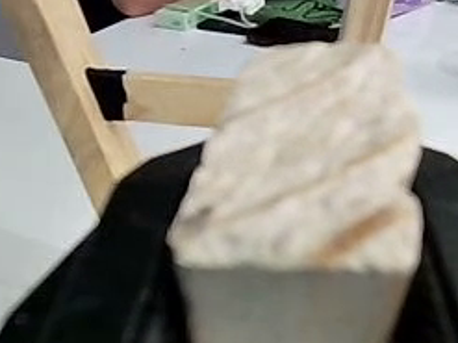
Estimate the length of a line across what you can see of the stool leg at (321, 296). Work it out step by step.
True span ≈ 2.4 cm
Opposite edges: (185, 300), (404, 295)
Span in the image = √((404 − 185)² + (300 − 295)²) = 219 px
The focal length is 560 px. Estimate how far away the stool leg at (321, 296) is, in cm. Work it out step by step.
Distance = focal length × true span ÷ span in the image = 560 × 2.4 ÷ 219 = 6.1 cm
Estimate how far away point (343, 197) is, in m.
0.06
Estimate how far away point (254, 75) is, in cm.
8.1
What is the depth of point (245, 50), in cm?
73.0
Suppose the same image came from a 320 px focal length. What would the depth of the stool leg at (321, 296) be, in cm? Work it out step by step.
Distance = focal length × true span ÷ span in the image = 320 × 2.4 ÷ 219 = 3.5 cm
